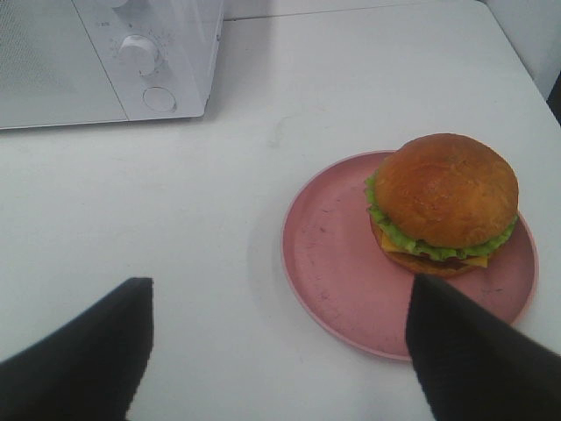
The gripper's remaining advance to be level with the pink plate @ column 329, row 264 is 24 centimetres.
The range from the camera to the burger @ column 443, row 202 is 32 centimetres.
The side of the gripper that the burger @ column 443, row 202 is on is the right.
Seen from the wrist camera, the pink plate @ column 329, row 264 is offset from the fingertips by 5 centimetres right.
